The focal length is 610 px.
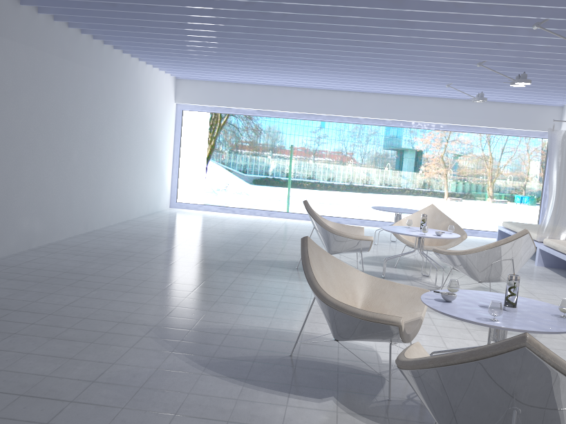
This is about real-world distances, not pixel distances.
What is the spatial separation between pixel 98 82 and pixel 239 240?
9.12 ft

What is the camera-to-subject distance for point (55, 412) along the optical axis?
2752 mm

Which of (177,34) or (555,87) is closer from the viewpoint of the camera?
(177,34)

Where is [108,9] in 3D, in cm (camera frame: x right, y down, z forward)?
(-166, -193, 582)

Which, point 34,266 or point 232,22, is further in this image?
point 232,22

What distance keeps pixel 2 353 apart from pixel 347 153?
10.3 m

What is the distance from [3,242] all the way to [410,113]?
750 cm

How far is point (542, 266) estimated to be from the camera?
833 cm

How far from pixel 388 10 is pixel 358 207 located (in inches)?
319

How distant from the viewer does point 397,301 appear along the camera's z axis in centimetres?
385

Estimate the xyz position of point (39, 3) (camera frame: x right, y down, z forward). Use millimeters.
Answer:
(-2340, -2011, 5876)

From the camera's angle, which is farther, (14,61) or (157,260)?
(157,260)

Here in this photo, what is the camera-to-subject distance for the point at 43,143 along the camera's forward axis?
662 centimetres

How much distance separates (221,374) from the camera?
3.39 m

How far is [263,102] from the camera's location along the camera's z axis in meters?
11.4

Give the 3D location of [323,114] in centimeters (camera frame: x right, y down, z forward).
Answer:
(74, -180, 1128)

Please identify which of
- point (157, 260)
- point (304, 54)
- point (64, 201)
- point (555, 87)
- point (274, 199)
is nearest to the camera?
point (157, 260)

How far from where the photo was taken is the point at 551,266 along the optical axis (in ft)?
27.3

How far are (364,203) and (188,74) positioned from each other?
4.72 meters

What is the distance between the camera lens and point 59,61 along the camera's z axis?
6813 mm

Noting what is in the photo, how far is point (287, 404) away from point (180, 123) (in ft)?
30.3

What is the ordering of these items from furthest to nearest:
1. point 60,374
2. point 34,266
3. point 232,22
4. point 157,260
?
point 157,260
point 232,22
point 34,266
point 60,374

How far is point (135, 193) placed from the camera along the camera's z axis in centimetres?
978
